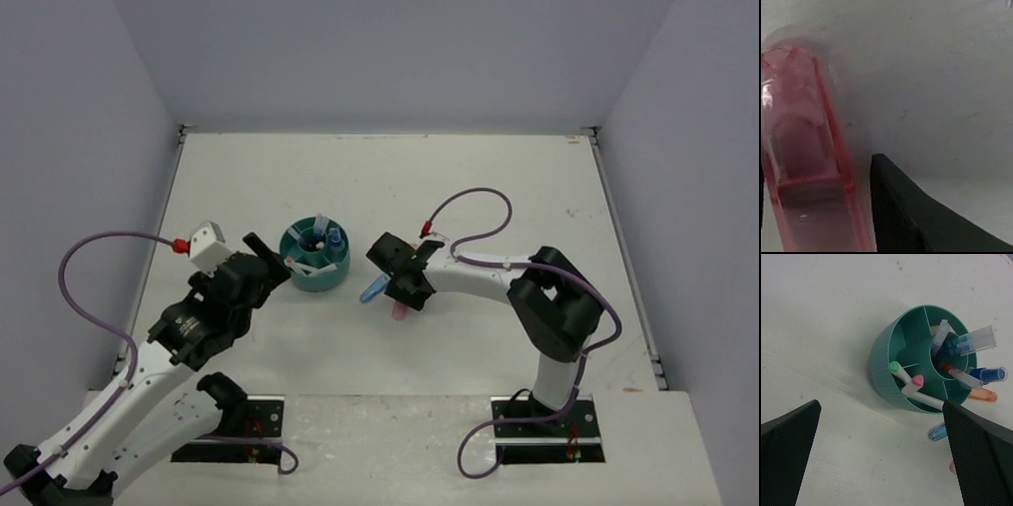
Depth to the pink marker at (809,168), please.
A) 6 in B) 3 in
A)
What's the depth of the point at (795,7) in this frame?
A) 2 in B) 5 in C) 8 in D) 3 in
B)
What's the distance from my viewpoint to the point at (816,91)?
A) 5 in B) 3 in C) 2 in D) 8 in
A)
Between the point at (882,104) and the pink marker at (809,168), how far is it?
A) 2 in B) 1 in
B)
